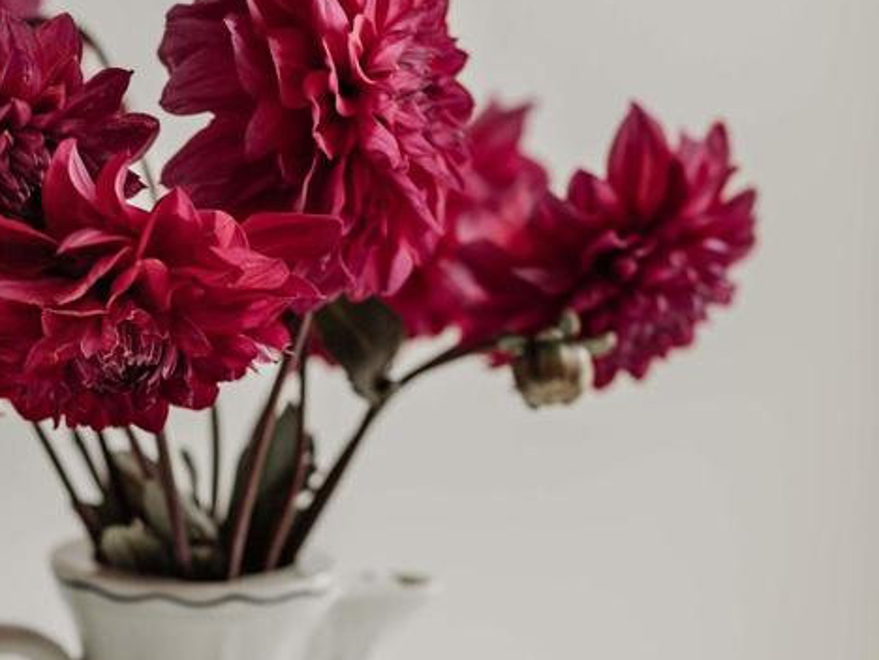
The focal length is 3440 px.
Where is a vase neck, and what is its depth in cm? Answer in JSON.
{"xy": [196, 653], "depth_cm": 108.5}
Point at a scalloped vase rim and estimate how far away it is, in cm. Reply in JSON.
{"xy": [205, 589], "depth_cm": 107.5}
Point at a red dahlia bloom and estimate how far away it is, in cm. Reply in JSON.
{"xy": [322, 85], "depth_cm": 93.8}
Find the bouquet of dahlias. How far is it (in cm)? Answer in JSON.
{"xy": [205, 264], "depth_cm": 91.2}
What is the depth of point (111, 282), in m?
0.907
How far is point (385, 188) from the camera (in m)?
0.957
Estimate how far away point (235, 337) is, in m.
0.916
